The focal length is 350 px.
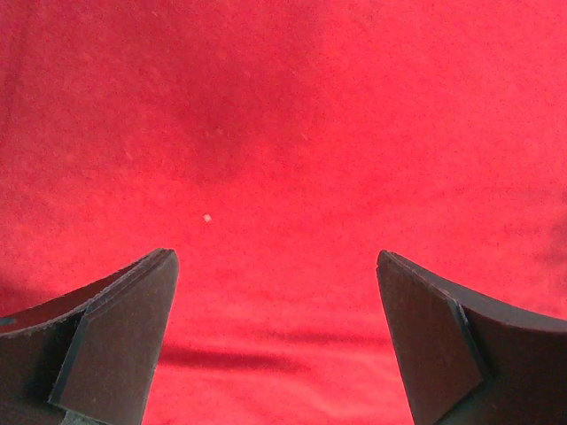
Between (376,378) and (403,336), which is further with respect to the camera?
(376,378)

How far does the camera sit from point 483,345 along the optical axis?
73mm

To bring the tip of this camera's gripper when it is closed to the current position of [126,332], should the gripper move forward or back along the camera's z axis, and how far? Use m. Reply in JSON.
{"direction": "back", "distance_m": 0.050}

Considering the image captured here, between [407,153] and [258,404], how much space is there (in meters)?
0.232

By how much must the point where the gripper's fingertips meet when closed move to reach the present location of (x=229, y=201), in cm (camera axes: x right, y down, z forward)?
(-3.0, -2.6, 6.7)

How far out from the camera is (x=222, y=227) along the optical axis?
22.1 centimetres

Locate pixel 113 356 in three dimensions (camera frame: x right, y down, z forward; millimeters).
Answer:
(-46, 38, 93)

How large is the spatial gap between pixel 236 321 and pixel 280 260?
0.181 feet

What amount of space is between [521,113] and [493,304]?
0.237 m

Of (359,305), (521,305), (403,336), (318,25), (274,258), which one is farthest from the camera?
(521,305)

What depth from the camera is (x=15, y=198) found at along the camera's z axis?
180mm

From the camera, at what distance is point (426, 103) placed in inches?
9.16

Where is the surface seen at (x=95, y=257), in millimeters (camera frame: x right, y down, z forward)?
(-112, 25, 204)

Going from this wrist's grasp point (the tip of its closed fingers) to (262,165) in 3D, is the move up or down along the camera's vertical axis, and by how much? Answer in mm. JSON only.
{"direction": "up", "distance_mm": 49}

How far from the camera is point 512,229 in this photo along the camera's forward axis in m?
0.304

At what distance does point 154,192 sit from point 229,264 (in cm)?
6.8

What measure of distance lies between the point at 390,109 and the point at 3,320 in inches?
8.66

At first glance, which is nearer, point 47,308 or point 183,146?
point 47,308

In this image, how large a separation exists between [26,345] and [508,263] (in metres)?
0.362

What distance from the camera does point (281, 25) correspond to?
189 millimetres

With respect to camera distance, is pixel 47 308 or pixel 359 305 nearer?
pixel 47 308

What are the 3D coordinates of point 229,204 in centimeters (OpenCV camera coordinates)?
(-3.4, -0.6, 21.7)

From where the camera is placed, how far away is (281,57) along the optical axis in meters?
0.195

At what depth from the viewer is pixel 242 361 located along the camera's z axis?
264 millimetres

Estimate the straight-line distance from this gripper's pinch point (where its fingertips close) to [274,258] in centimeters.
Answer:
9.2

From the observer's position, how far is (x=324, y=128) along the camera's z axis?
0.715 ft

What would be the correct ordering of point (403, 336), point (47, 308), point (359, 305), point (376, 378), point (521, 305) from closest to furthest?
point (47, 308) → point (403, 336) → point (359, 305) → point (376, 378) → point (521, 305)
